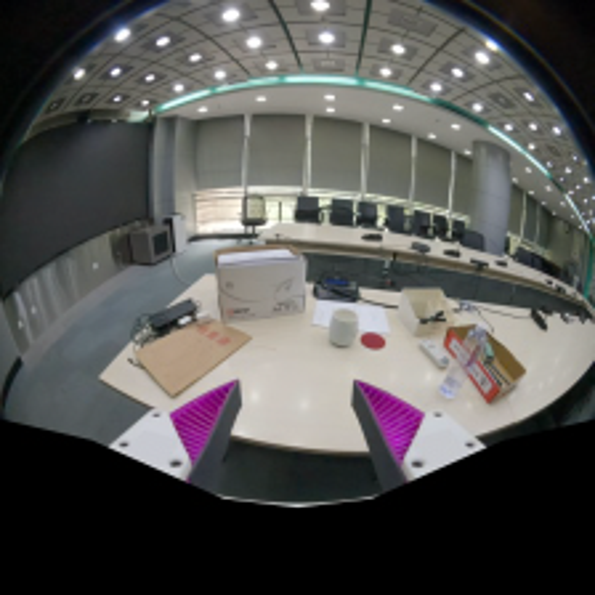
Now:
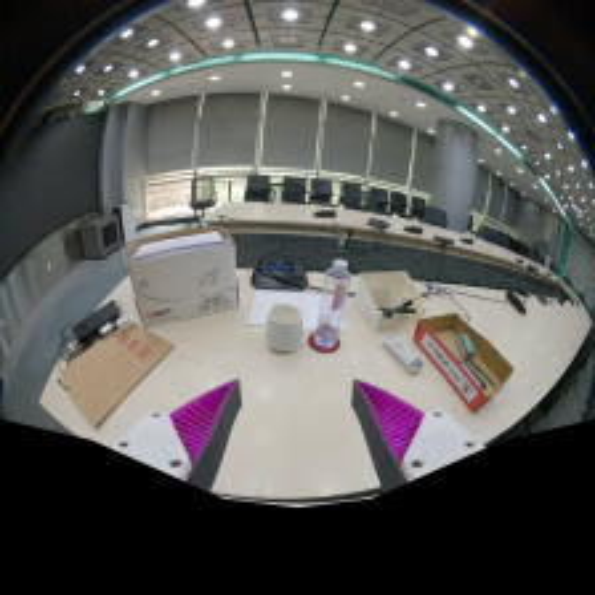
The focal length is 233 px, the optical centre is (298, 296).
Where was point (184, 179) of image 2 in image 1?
[234, 196]
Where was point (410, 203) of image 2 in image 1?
[451, 226]
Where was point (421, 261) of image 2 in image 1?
[459, 284]
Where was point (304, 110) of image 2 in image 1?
[347, 132]
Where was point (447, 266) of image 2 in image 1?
[483, 289]
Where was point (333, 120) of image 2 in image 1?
[375, 143]
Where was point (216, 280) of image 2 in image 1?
[290, 287]
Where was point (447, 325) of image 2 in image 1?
[472, 333]
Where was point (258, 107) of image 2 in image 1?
[304, 129]
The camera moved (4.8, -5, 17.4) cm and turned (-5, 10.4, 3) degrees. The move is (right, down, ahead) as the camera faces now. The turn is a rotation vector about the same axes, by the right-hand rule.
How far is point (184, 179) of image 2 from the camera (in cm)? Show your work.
Same point in image 1: (234, 196)
Lens distortion: too large to triangulate
Estimated depth ≈ 416.8 cm
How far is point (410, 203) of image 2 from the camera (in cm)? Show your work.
Same point in image 1: (451, 226)
Lens distortion: too large to triangulate
Estimated depth ≈ 554.3 cm
